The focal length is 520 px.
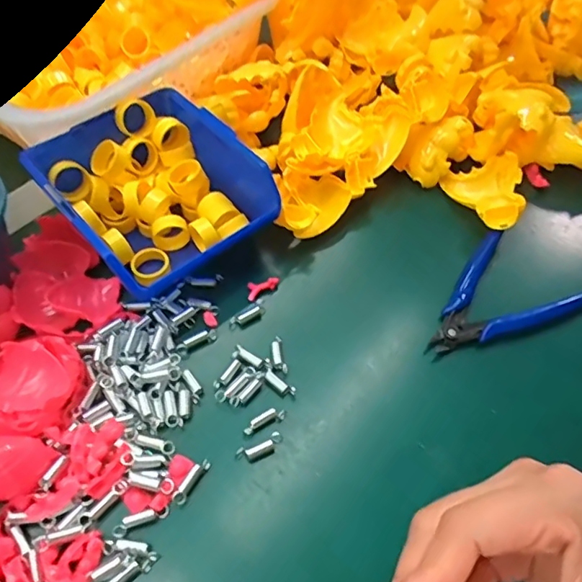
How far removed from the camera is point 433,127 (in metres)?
0.405

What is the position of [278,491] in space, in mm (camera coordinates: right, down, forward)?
(-7, 108, 278)

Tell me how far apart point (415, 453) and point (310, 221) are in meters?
0.164

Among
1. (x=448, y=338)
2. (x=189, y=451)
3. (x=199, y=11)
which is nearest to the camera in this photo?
(x=189, y=451)

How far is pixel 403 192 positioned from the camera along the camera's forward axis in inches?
16.13

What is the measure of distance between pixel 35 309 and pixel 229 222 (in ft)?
0.452

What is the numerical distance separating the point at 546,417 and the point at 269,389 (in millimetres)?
160

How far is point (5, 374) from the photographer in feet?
0.962

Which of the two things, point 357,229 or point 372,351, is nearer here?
point 372,351

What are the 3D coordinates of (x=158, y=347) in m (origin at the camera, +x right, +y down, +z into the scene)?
(-0.081, 0.034, 0.315)

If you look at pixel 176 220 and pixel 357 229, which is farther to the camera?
pixel 357 229

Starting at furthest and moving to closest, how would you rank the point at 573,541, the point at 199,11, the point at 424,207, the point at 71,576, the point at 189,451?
the point at 199,11, the point at 424,207, the point at 189,451, the point at 71,576, the point at 573,541

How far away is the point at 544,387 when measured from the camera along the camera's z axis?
1.014 feet

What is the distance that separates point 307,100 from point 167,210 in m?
0.137

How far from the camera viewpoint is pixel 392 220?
396mm

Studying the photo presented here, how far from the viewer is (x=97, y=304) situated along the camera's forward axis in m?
0.334

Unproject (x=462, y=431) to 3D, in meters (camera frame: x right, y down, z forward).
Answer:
(0.098, 0.080, 0.293)

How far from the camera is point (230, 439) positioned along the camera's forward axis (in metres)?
0.295

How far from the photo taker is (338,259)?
15.34 inches

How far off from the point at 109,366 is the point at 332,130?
23.9cm

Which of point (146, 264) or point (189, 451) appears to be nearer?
point (189, 451)

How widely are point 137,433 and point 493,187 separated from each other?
0.313 meters

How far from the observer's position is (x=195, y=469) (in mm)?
278
